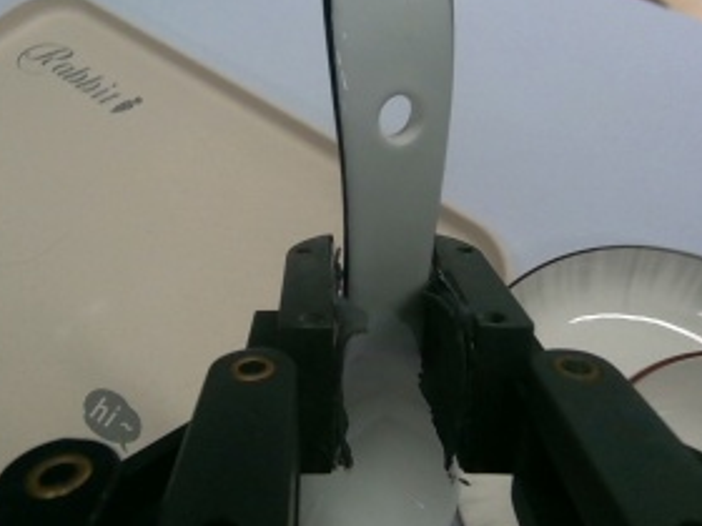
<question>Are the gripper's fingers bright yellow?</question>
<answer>No, the gripper's fingers are black.</answer>
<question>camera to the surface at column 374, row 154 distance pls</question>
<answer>Approximately 83 millimeters.</answer>
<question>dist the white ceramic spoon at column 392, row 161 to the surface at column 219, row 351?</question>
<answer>Approximately 197 millimeters.</answer>
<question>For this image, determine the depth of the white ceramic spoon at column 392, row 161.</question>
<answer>Approximately 84 millimeters.</answer>
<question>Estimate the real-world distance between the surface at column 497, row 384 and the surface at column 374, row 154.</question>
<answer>Approximately 38 millimeters.</answer>
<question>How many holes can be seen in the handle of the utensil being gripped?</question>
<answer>There is one hole in the handle.</answer>
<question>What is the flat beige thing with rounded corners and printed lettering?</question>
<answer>It looks like a beige tray.</answer>
